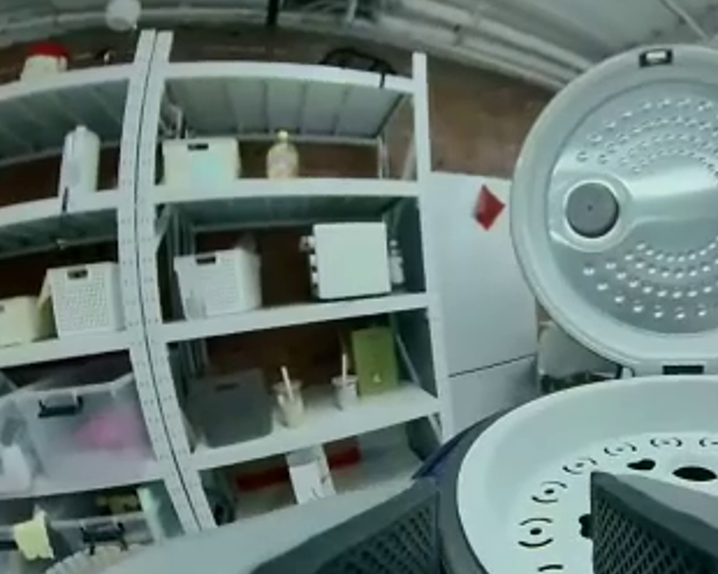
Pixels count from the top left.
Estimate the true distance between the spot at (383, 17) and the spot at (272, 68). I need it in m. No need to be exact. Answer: About 0.90 m
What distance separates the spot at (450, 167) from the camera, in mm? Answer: About 2005 mm
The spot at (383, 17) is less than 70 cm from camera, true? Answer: No
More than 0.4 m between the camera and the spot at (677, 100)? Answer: No
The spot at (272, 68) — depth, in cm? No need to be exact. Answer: About 118 cm
